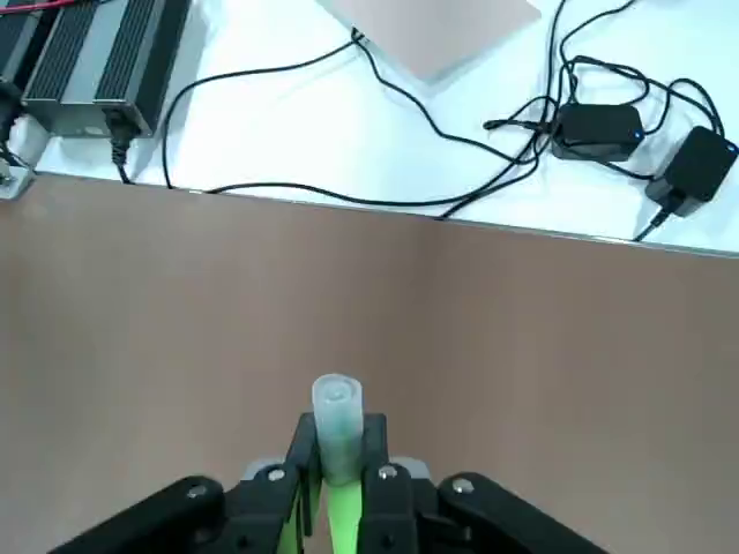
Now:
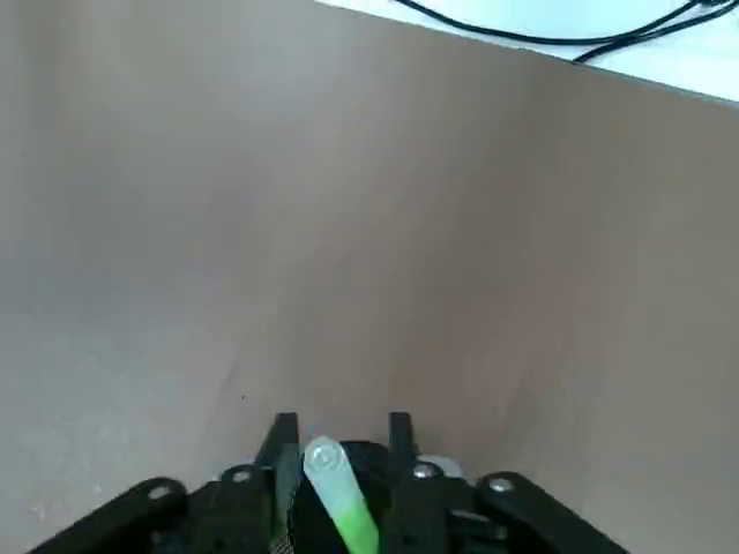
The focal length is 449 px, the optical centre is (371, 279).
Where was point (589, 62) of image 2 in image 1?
[452, 216]
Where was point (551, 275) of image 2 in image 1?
[457, 386]
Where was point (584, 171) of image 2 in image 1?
[464, 301]
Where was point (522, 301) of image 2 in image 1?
[441, 411]
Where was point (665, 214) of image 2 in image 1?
[524, 324]
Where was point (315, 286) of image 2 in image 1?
[282, 433]
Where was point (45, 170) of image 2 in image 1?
[22, 375]
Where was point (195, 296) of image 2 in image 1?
[182, 462]
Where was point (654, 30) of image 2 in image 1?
[489, 188]
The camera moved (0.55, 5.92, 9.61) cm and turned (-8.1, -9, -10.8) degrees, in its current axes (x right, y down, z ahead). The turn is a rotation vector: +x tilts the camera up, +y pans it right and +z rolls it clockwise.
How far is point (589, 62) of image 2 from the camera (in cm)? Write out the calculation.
Same point in image 1: (452, 216)
Lens distortion: small
With the camera's turn undone = (452, 216) rotated by (8.1, 9, 10.8) degrees = (548, 170)
Shift in y = 170 − 62 = 108 px
Pixels from centre = 170 − 279 = -109 px
Depth = (focal length × move down − pixels from centre × move ahead) ÷ shift = (449 × 5.92 − (-109) × 9.61) ÷ 108 = (2658.08 − (-1047.49)) ÷ 108 = 3705.57 ÷ 108 = 34.3 cm
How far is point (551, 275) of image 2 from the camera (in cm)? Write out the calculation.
Same point in image 1: (457, 386)
Lens distortion: small
With the camera's turn undone = (457, 386) rotated by (8.1, 9, 10.8) degrees = (513, 345)
Shift in y = 345 − 275 = 70 px
Pixels from centre = 345 − 279 = 66 px
Depth = (focal length × move down − pixels from centre × move ahead) ÷ shift = (449 × 5.92 − 66 × 9.61) ÷ 70 = (2658.08 − 634.26) ÷ 70 = 2023.82 ÷ 70 = 28.9 cm
